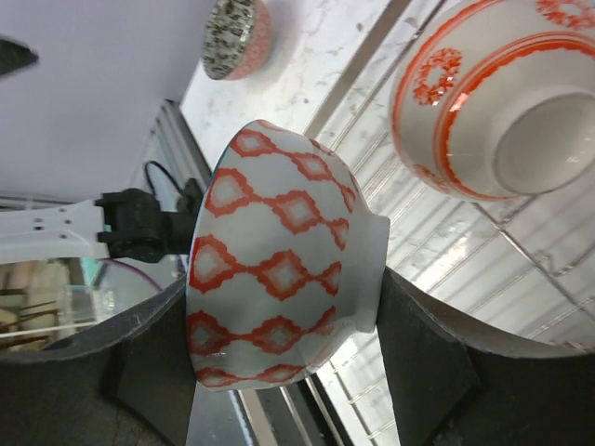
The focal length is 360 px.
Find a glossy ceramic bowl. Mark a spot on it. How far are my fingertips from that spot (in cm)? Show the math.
Where the fingertips would meet: pixel (291, 274), depth ≈ 14.9 cm
Glossy ceramic bowl: pixel (288, 255), depth ≈ 11.2 cm
Forward = object depth - fingertip depth = 11.2 - 14.9 = -3.7 cm
Right of the fingertips ≈ 0.0 cm
Down from the fingertips ≈ -1.1 cm
Total distance = √(forward² + right² + down²) = √((-3.7)² + 0.0² + (-1.1)²) = 3.9 cm
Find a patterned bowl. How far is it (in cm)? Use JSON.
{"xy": [238, 32], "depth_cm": 49.3}
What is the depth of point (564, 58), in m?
0.148
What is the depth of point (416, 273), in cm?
30.7
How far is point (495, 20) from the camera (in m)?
0.157
